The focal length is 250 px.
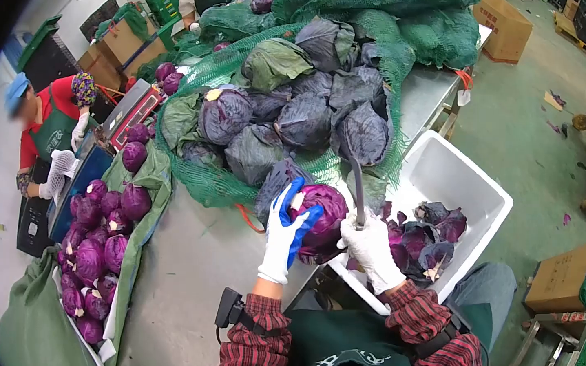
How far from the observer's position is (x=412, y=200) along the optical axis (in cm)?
98.3

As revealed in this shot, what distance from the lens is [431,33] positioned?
1.814 ft

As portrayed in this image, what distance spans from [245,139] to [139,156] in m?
0.548

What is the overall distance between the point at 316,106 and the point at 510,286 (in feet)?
2.038

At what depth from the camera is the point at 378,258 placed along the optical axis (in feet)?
1.165

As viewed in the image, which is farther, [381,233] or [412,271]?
[412,271]

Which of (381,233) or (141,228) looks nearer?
(381,233)

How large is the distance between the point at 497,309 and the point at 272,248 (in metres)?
0.497

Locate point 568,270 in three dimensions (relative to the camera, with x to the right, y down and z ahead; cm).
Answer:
(122.9, 37.3, 54.9)

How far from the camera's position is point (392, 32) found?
546 mm

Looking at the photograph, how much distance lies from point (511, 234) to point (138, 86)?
2.161m

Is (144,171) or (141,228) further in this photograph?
(144,171)

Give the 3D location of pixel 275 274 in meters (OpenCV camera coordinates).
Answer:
(-0.033, 0.147, 0.389)

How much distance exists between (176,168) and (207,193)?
119mm

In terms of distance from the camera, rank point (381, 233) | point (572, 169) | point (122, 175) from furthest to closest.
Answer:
point (572, 169)
point (122, 175)
point (381, 233)

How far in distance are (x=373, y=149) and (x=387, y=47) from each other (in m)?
0.290

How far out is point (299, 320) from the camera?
1.750 ft

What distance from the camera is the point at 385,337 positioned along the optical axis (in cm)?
47.7

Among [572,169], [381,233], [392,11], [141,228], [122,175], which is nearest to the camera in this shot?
[381,233]

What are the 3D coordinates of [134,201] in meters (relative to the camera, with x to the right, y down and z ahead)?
(-0.469, 0.038, 0.622)

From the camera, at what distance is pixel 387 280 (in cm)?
34.1

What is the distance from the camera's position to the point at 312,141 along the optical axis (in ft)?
1.888

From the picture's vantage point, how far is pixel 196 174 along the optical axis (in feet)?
1.835
